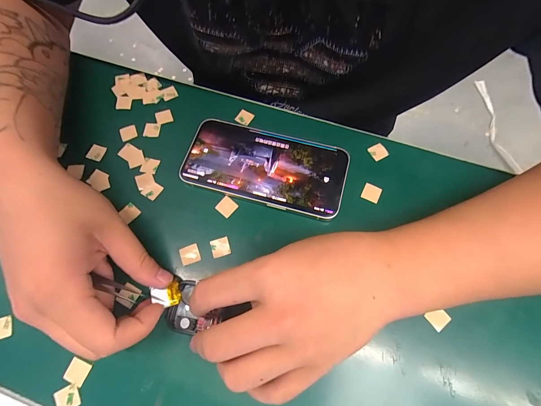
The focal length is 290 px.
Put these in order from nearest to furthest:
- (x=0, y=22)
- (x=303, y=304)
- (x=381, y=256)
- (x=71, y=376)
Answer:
(x=303, y=304)
(x=381, y=256)
(x=71, y=376)
(x=0, y=22)

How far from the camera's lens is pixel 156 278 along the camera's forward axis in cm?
20.7

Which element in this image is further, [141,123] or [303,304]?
[141,123]

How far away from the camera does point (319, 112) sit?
0.326 meters

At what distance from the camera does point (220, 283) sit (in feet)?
0.556

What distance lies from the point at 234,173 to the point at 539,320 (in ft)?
0.873

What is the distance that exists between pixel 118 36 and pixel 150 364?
61.79 inches

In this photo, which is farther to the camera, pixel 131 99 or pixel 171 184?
pixel 131 99

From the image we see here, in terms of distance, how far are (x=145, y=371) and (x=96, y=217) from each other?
11.7 centimetres

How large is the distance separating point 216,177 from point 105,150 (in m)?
0.117

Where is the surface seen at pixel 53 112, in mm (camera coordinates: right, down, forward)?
(-183, -76, 240)

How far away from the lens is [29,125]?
20.4cm

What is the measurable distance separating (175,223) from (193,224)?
1.6cm

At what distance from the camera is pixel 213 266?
0.233 metres

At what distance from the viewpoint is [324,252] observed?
0.177 m

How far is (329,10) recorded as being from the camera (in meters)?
0.204

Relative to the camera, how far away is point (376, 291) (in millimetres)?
173

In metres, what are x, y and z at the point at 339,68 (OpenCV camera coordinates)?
(0.059, -0.114, 0.243)

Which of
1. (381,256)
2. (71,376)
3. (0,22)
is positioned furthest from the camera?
(0,22)

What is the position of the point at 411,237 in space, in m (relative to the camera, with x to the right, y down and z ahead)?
(0.093, 0.023, 0.189)

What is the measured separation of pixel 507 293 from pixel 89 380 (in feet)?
0.957

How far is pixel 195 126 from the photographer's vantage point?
10.94 inches
